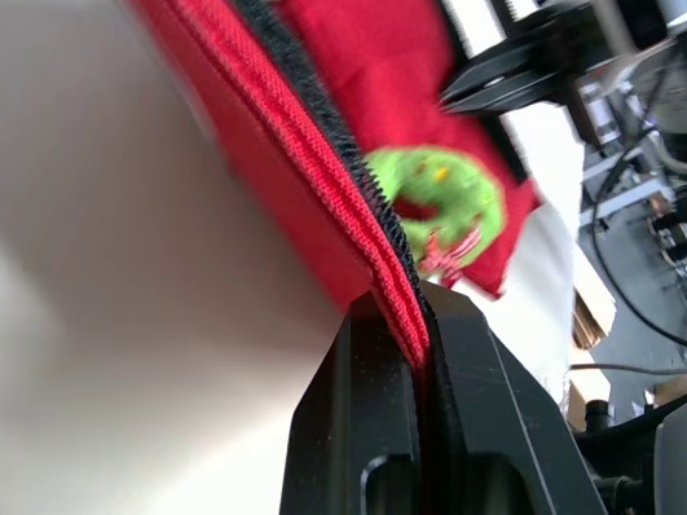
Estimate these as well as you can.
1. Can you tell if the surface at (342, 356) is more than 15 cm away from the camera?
Nope.
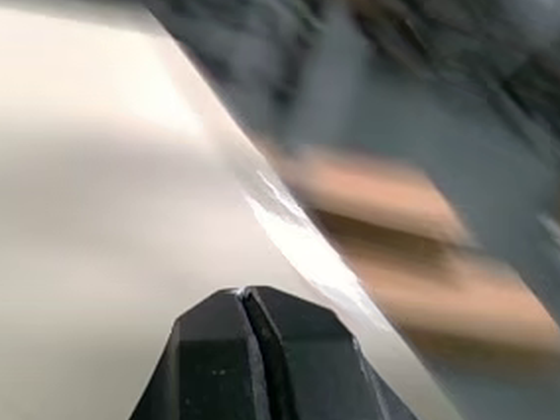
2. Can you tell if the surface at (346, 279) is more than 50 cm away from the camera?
Nope.
